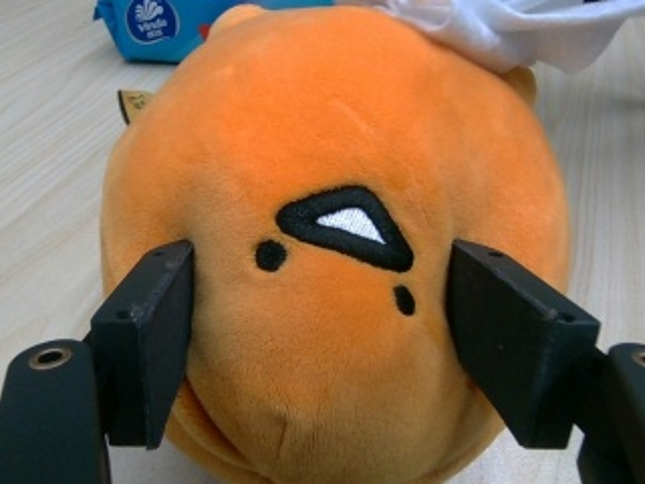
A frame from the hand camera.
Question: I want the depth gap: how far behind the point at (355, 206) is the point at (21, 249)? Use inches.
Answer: 3.7 inches.

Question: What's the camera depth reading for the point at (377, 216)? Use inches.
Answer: 3.3 inches.

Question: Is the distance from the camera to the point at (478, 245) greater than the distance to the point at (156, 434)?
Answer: Yep.

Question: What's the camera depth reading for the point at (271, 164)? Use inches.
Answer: 3.2 inches.

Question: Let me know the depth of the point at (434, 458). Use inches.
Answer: 3.5 inches.

